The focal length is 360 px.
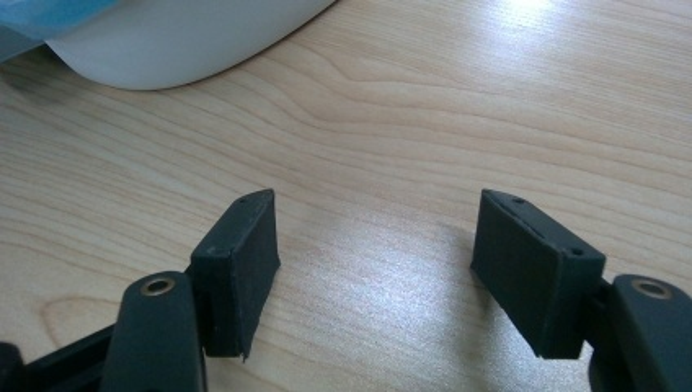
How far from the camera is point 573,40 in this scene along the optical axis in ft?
0.52

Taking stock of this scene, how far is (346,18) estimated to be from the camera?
0.17m

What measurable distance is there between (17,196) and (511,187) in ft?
0.56

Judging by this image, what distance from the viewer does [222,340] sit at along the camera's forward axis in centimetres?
6.8

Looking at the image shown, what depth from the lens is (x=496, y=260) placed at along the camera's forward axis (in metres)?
0.08

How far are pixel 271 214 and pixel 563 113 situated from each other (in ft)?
0.39

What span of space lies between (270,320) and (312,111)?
0.08 metres

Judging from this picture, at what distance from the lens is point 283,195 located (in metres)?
0.12

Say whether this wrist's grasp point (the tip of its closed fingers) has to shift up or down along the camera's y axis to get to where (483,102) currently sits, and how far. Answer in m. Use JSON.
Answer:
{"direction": "up", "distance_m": 0.044}

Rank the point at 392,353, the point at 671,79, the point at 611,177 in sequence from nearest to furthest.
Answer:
the point at 392,353 → the point at 611,177 → the point at 671,79

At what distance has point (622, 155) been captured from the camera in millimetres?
127

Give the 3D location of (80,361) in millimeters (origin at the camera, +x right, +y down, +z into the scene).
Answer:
(-44, 28, 59)

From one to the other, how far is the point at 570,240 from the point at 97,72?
0.16m

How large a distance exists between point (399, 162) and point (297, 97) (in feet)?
0.16

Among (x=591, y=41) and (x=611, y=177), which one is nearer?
(x=611, y=177)

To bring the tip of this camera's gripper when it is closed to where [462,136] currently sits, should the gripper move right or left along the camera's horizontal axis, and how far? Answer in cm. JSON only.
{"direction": "right", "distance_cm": 3.5}

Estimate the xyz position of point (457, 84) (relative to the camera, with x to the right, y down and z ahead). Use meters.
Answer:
(0.046, -0.046, 0.145)

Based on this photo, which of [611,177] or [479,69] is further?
[479,69]

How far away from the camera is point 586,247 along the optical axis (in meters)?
0.06

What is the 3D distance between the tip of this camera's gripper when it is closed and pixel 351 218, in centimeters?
0.7

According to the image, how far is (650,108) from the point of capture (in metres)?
0.14

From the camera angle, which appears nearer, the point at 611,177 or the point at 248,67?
the point at 611,177

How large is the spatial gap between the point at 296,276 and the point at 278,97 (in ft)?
0.25

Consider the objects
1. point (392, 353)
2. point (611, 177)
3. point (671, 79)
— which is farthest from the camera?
point (671, 79)

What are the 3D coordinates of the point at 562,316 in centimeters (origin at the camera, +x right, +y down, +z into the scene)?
(4.1, 2.3, 6.6)

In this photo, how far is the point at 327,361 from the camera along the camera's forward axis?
0.09 meters

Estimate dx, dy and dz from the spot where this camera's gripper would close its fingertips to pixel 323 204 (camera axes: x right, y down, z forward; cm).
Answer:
(-1.6, -0.3, 0.6)
